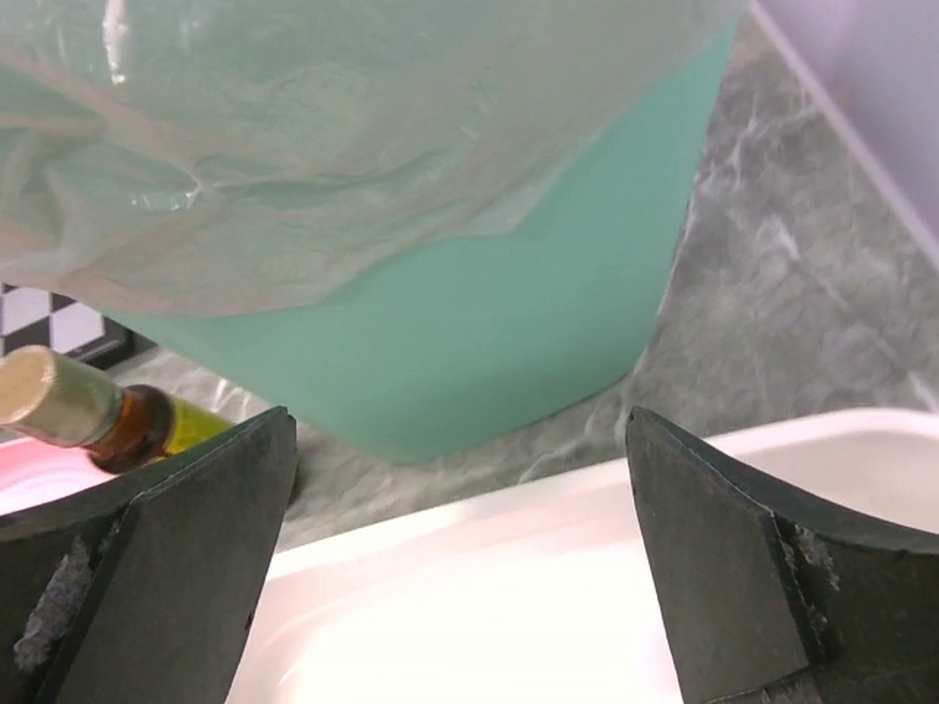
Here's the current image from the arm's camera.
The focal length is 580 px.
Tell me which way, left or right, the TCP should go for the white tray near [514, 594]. Right
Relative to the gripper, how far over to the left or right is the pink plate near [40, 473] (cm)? Left by 26.5 cm
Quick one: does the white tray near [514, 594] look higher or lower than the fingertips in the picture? Lower
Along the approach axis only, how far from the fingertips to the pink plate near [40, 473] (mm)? About 81 mm
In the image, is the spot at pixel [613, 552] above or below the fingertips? Below
